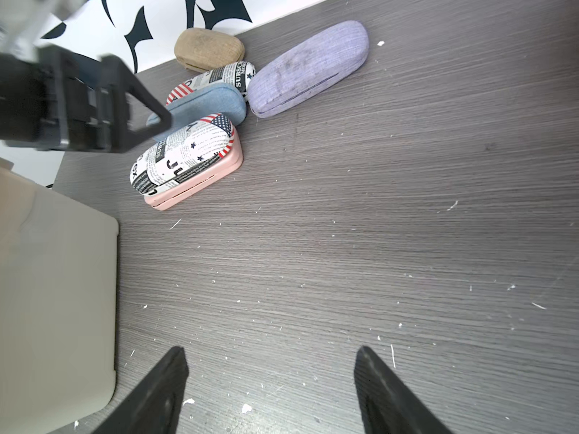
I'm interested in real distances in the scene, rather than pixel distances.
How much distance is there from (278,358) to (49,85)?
28.8cm

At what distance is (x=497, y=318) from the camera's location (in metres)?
0.199

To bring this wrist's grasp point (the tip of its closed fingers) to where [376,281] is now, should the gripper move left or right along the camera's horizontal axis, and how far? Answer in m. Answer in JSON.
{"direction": "right", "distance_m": 0.087}

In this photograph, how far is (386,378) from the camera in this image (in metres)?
0.077

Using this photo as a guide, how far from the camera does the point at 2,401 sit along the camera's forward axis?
20.4cm

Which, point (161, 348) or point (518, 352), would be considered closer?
point (518, 352)

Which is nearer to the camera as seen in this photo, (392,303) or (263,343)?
(392,303)

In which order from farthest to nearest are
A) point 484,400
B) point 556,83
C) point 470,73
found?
1. point 470,73
2. point 556,83
3. point 484,400

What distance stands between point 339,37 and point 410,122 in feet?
0.414

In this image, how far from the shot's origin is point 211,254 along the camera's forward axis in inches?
12.45

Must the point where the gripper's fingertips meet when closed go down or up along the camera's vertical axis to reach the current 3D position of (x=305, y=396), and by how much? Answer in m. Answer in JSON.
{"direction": "down", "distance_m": 0.107}

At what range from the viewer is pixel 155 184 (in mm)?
319

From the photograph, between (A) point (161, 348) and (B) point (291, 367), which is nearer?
(B) point (291, 367)

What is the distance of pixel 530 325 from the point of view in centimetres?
19.1

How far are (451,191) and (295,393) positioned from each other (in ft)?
0.760

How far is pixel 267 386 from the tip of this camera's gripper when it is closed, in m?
0.185

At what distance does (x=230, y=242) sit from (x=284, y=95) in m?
0.187

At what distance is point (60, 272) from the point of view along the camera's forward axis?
0.285 m

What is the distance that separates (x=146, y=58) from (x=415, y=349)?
699 millimetres

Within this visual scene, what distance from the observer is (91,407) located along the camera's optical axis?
0.929 feet

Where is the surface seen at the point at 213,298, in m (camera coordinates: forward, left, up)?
(0.296, 0.096, -0.095)

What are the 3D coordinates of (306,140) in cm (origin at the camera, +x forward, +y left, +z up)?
(31.4, -2.0, 9.2)

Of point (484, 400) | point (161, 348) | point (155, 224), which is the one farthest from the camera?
point (155, 224)

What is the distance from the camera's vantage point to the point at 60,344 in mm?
262

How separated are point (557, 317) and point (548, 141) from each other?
0.134m

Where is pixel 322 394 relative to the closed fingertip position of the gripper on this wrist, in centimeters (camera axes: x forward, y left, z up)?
(13.0, -3.6, -10.1)

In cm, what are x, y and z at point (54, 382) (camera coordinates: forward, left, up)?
(24.6, 25.7, -16.9)
